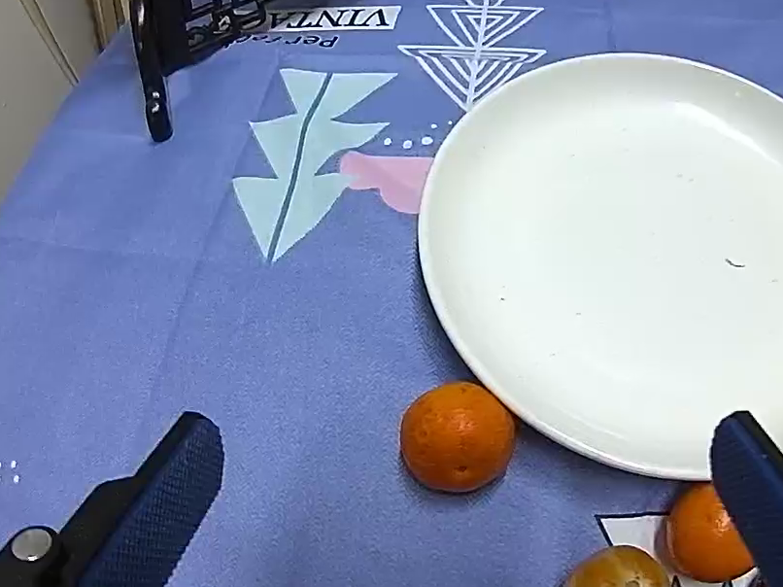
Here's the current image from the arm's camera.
1. Using depth, how far is the small orange at column 459, row 431 from the white plate at column 648, row 247?
~14.6 cm
2. the small orange at column 459, row 431, width
~4.4 cm
3. Depth of the white plate at column 648, row 247 from the viewer?
~30.2 cm
4. Along the viewing direction, how far away is the small orange at column 459, row 431?
~21.9 cm
